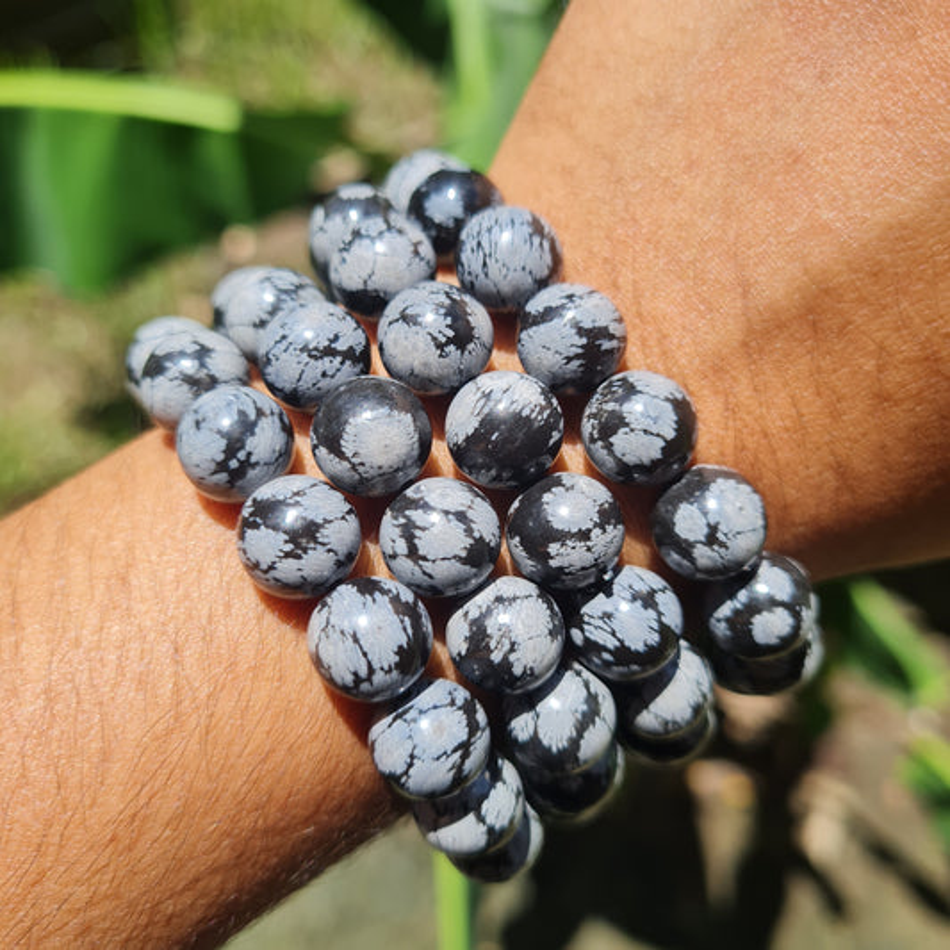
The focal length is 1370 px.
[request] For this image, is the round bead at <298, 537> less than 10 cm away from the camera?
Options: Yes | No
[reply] No
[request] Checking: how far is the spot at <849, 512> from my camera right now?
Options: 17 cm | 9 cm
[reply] 17 cm
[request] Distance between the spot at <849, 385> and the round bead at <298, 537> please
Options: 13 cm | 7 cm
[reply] 7 cm
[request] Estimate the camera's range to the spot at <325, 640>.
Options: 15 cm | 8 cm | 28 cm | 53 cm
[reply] 15 cm
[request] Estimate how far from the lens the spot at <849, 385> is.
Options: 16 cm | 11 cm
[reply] 16 cm
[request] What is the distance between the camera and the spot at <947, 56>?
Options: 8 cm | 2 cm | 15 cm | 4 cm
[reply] 15 cm
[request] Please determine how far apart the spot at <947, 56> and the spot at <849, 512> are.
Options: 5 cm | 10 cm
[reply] 5 cm
